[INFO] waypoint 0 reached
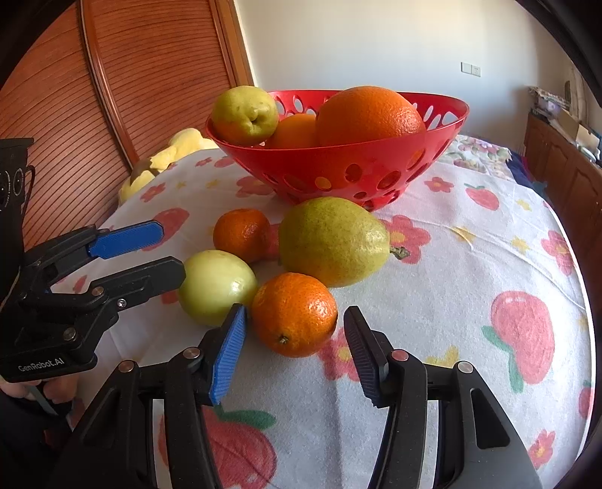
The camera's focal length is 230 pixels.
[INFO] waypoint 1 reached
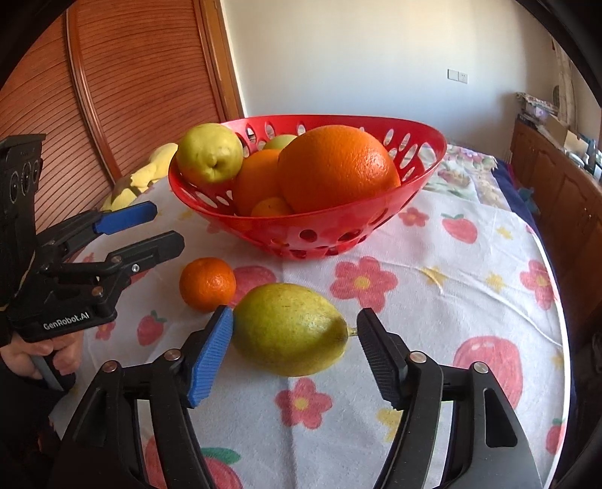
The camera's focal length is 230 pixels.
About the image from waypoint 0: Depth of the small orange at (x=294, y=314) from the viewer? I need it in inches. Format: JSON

{"estimate_in": 4.0}

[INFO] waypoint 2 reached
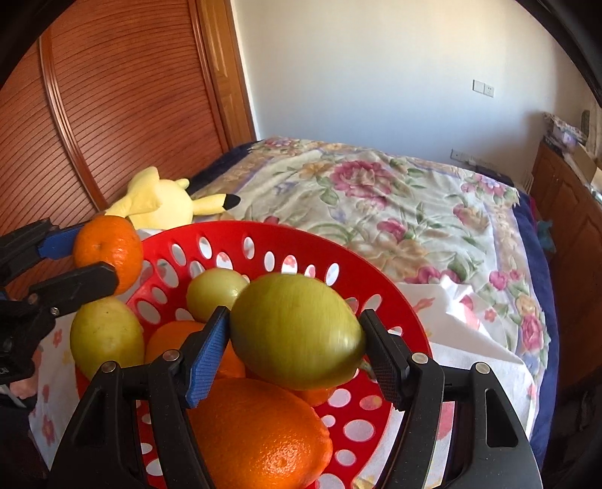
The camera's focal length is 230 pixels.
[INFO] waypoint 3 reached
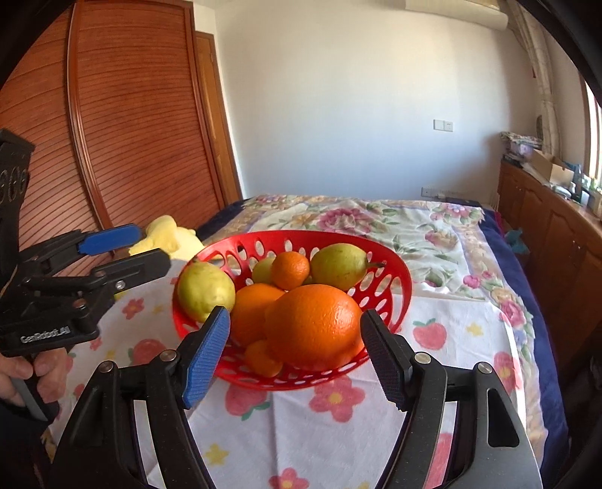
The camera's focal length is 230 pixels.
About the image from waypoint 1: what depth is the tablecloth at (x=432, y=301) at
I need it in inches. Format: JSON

{"estimate_in": 6.3}

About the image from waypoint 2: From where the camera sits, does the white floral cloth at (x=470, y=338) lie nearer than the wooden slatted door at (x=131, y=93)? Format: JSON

{"estimate": true}

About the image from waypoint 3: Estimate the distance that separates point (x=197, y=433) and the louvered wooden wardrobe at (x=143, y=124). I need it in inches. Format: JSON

{"estimate_in": 41.4}

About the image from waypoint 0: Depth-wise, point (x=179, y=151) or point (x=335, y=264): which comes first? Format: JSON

{"estimate": "point (x=335, y=264)"}

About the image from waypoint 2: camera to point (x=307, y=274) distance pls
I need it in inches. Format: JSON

{"estimate_in": 7.5}

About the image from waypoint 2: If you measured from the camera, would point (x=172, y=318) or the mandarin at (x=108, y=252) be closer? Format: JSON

{"estimate": "mandarin at (x=108, y=252)"}

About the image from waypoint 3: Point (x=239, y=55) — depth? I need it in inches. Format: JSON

{"estimate_in": 61.3}

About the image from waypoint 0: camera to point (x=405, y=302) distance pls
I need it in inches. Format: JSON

{"estimate_in": 5.5}

